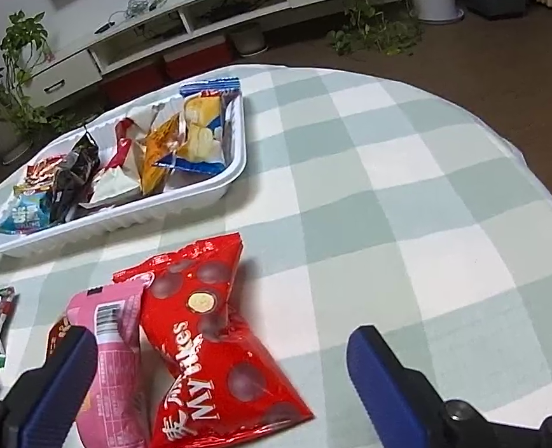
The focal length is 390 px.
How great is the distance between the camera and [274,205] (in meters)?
0.277

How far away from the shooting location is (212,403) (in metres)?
0.147

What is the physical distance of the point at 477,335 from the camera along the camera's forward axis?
0.165 meters

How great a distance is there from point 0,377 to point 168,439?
0.539 feet

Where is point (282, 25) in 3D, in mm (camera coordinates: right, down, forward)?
(66, -1086, 1943)

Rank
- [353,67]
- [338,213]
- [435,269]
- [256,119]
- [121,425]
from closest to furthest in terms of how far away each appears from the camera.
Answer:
[121,425] < [435,269] < [338,213] < [256,119] < [353,67]

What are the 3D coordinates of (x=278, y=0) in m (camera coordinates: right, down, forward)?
(0.046, -1.071, 1.657)

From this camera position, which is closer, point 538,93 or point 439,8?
point 538,93

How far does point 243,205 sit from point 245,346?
5.45 inches

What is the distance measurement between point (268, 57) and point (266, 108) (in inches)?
61.49

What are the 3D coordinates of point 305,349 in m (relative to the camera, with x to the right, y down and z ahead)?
(0.016, 0.062, 0.188)

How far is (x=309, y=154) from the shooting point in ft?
1.032

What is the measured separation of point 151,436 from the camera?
162 mm

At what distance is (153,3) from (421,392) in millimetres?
2102

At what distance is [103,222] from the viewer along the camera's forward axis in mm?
291

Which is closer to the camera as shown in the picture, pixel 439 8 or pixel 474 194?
pixel 474 194

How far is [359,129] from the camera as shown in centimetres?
32.3

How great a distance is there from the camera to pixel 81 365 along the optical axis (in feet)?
0.297

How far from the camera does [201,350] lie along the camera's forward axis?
15.5 cm

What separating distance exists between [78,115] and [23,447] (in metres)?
2.182

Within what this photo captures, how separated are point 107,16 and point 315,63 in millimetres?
1158

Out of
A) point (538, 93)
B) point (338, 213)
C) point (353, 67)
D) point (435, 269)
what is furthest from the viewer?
point (353, 67)

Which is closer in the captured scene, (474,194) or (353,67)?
(474,194)
